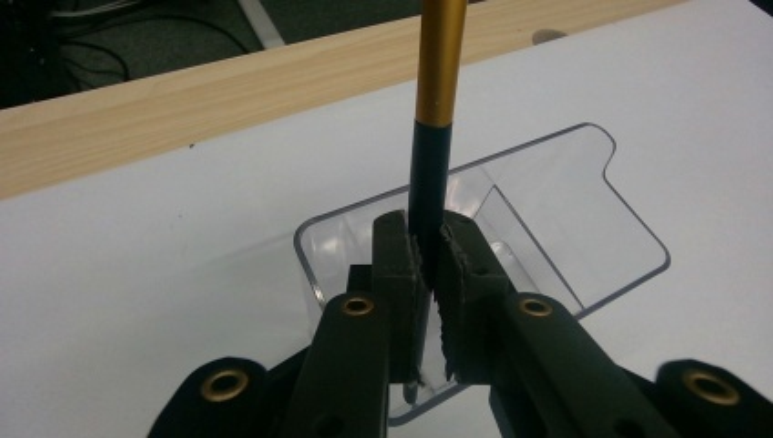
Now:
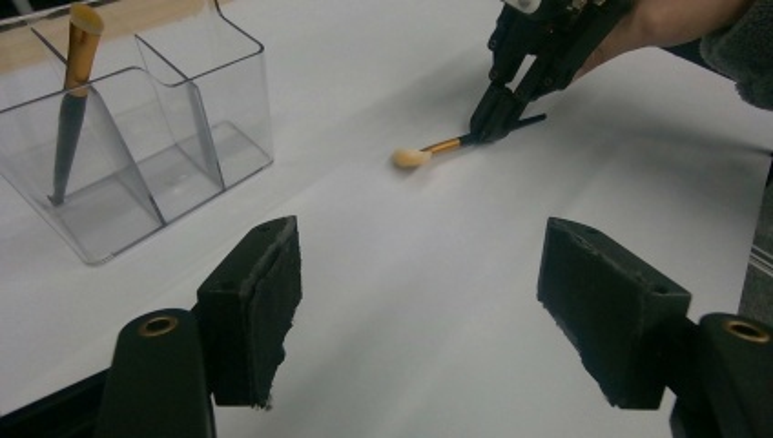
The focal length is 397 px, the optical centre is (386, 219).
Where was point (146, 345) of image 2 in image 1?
on the gripper
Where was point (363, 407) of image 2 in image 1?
out of view
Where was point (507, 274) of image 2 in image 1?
out of view
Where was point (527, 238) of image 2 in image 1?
out of view
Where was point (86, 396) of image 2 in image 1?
on the gripper
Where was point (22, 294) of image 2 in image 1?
out of view
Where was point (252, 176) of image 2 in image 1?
hidden
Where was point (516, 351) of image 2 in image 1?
out of view
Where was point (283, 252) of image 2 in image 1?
on the gripper
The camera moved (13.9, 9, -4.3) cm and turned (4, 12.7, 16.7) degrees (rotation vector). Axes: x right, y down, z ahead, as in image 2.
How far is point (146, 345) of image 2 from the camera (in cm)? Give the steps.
Match in image 1: it moves with the camera, so can't triangulate
Estimated depth ≈ 6.1 cm
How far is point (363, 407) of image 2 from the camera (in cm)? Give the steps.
Match in image 1: out of view, so can't triangulate
Estimated depth ≈ 19.5 cm
